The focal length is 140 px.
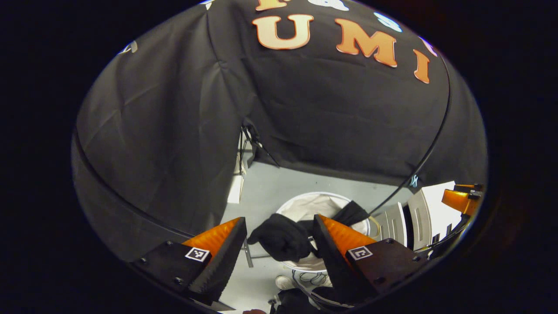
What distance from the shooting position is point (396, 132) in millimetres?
691

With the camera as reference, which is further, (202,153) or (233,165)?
(233,165)

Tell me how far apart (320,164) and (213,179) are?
89.2cm

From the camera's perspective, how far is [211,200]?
34.39 inches

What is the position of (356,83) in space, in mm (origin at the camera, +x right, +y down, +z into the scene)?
(423, -468, 568)

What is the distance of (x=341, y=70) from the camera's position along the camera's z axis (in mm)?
541

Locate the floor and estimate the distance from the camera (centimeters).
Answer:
[279, 192], 120.1 centimeters

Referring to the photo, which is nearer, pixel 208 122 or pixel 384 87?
pixel 384 87

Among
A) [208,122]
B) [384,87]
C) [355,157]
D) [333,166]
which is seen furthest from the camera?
[333,166]

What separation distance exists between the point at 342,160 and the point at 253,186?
831mm

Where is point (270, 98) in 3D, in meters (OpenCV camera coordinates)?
(-0.052, -0.442, 0.832)

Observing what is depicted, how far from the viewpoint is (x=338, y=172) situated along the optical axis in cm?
119.5

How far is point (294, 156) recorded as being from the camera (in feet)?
3.98

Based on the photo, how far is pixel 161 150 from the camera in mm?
475

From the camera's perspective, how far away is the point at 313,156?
114.4 centimetres

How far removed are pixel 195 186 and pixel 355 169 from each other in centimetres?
125.9

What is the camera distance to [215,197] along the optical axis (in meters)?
0.92

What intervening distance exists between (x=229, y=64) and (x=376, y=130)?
108.2cm
